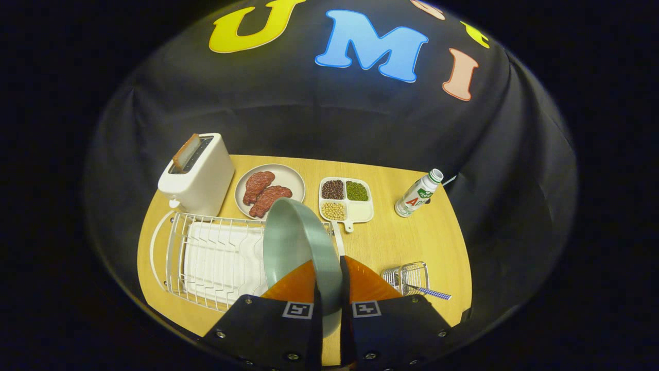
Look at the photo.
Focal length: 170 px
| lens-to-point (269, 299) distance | 7 centimetres |
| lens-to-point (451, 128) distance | 56 centimetres |
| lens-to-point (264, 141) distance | 58 centimetres |
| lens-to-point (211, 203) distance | 34 centimetres |
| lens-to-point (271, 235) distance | 23 centimetres |
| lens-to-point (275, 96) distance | 44 centimetres |
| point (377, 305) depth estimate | 6 centimetres |
